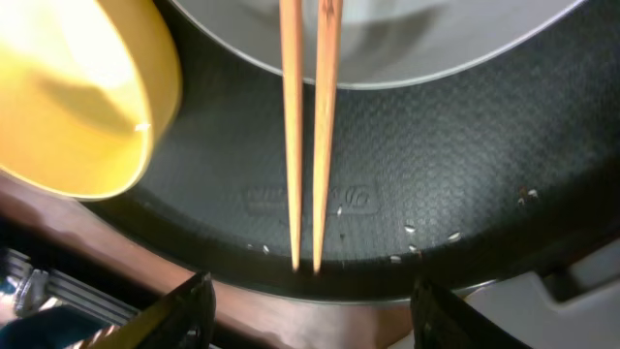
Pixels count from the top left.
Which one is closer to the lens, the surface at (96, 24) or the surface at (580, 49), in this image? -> The surface at (580, 49)
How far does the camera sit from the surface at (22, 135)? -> 16.4 cm
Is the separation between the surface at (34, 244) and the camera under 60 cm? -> Yep
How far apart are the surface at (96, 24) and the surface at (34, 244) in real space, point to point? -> 23.9 cm
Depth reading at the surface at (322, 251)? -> 21.1 cm
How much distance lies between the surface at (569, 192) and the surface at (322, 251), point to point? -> 13.8 cm
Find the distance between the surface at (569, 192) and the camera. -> 14.9 cm
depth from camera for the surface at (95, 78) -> 16.9 cm
